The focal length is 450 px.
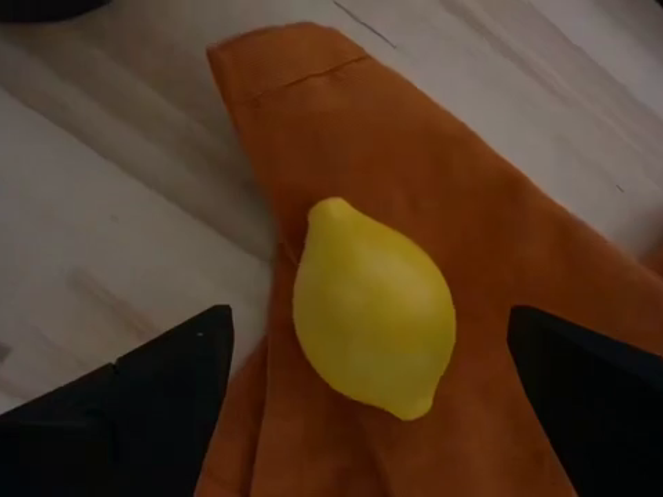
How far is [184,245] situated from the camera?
138 mm

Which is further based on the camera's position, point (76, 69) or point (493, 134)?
point (493, 134)

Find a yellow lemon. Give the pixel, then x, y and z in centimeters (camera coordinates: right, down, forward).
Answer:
(373, 307), at (1.0, 1.4, 11.0)

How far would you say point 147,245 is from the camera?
135 mm

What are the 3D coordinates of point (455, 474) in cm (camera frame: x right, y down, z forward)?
(3.6, 6.6, 13.0)

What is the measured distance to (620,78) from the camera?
18.2 centimetres

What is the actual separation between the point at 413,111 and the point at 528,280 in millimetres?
62

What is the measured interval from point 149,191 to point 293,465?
93mm

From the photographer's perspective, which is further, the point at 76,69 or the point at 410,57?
the point at 410,57

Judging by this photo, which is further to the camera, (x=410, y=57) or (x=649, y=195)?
(x=649, y=195)

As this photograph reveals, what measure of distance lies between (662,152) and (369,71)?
0.465 ft

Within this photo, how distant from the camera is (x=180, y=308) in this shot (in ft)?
0.45

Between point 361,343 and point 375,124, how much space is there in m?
0.06

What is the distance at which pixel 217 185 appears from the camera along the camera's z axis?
14.1 centimetres

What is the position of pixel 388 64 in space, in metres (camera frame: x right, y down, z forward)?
(0.020, -0.064, 0.156)

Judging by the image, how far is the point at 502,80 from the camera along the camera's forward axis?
0.17 meters

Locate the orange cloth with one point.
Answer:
(493, 180)

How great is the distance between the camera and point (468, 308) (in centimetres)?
13.9

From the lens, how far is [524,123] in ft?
0.56
